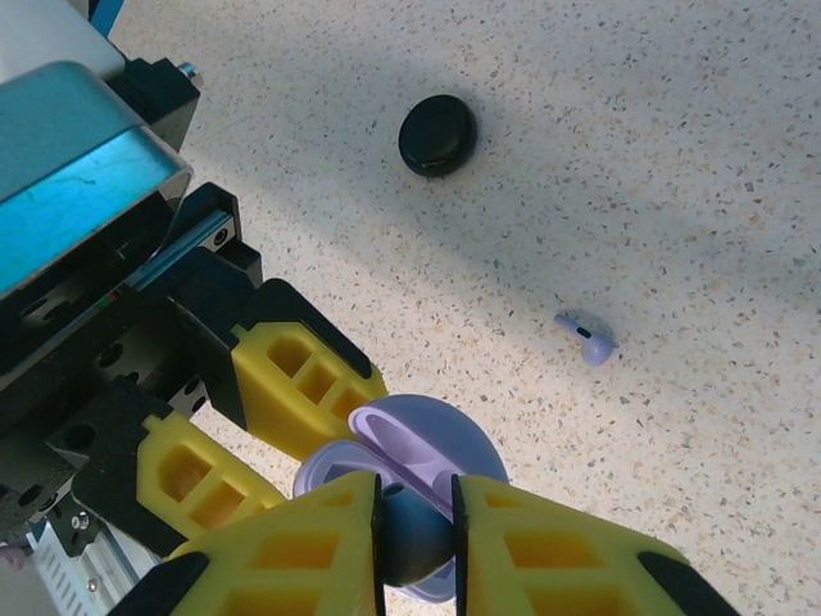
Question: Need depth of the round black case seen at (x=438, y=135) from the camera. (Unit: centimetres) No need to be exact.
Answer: 29 cm

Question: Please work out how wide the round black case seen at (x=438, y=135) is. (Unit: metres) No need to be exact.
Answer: 0.05 m

